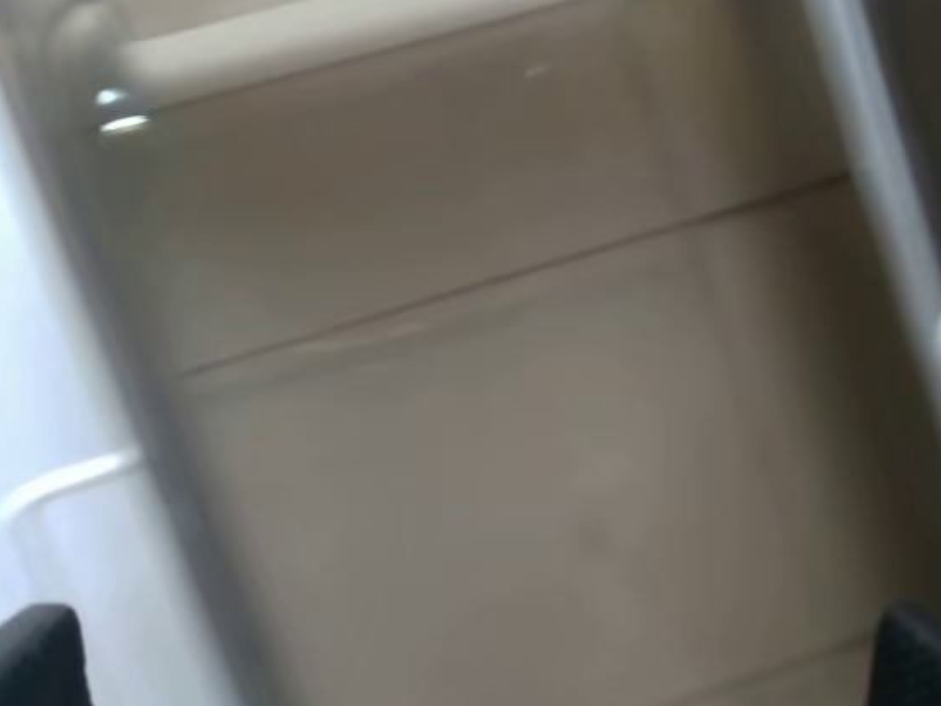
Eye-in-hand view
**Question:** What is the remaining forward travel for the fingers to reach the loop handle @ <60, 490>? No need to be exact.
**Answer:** The loop handle @ <60, 490>: 14 centimeters.

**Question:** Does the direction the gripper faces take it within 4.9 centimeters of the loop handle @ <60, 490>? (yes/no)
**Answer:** no

